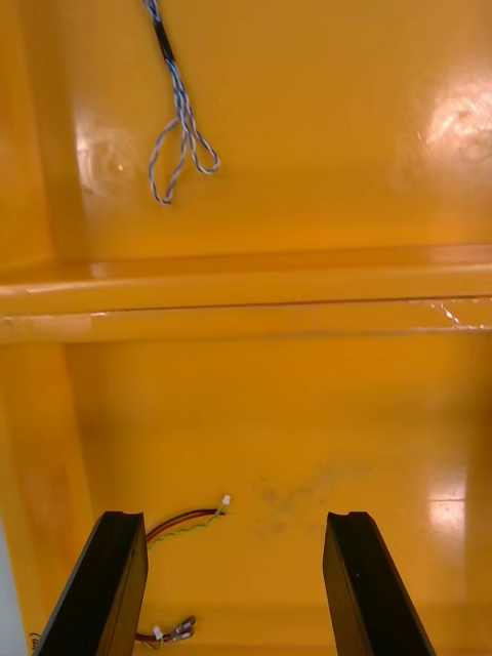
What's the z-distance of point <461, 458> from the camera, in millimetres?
272 millimetres or so.
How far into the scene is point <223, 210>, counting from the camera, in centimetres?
Estimated at 24.1 centimetres.
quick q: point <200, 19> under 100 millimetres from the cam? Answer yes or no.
No.
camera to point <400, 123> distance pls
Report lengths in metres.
Estimated at 0.226 metres.
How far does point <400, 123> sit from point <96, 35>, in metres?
I'd say 0.176 metres.
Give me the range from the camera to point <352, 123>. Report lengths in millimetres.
227 millimetres or so.
